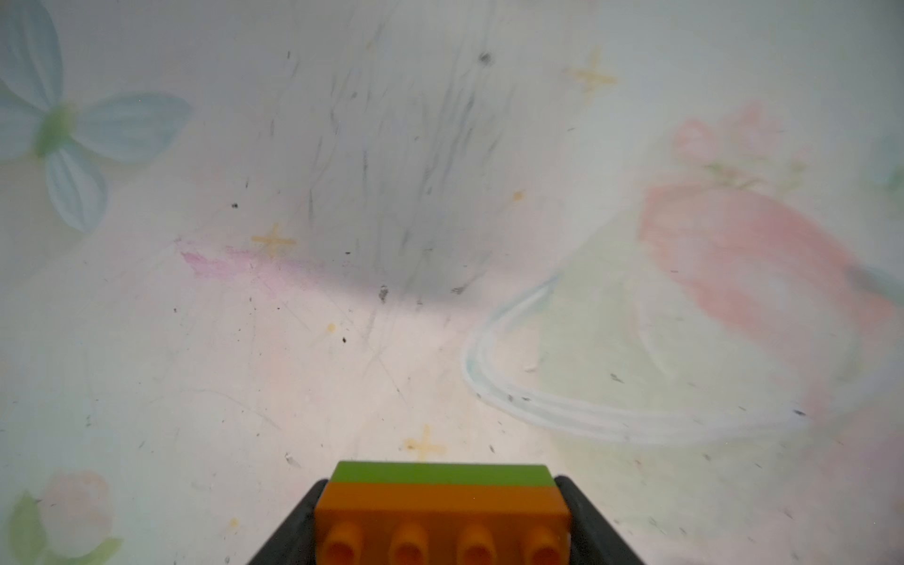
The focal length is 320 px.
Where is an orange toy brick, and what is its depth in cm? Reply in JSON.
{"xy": [393, 512], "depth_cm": 7.5}
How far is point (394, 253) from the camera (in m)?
0.18
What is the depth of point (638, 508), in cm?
19.0
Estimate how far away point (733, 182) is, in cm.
18.8
